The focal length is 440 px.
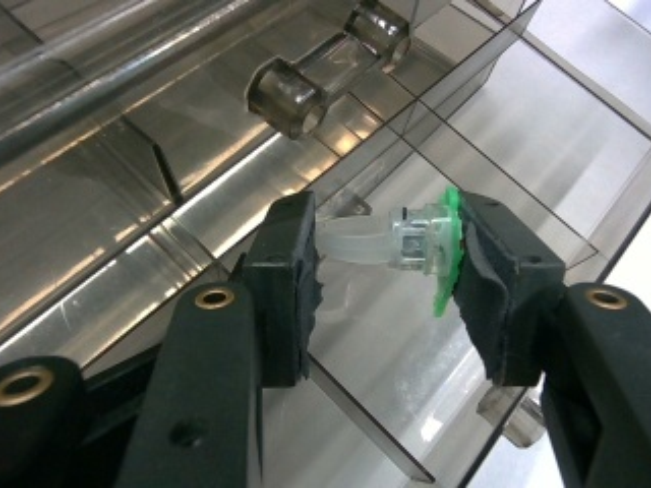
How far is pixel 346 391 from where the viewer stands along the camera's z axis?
0.459 feet

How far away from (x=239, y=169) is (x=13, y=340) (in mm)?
93

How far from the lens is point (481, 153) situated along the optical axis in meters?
0.185

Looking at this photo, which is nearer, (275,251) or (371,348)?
(275,251)

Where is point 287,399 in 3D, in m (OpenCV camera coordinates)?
(-0.012, 0.048, 0.138)

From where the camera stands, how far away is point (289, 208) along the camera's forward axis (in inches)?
3.97

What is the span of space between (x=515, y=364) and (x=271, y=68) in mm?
70

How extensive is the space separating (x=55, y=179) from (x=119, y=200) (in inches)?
0.99

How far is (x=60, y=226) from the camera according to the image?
0.161 m

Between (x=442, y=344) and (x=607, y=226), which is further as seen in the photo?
(x=607, y=226)

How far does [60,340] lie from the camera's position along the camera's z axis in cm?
14.4

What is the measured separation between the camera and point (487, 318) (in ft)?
0.277

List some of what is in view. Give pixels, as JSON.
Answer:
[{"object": "green disc", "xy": [452, 251]}]

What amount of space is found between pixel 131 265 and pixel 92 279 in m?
0.013

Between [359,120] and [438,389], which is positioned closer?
[438,389]

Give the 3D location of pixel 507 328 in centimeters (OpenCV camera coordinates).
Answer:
(3.3, 1.5, 7.9)

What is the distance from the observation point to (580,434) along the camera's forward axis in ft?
0.224

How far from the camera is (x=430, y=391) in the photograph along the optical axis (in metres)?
0.141
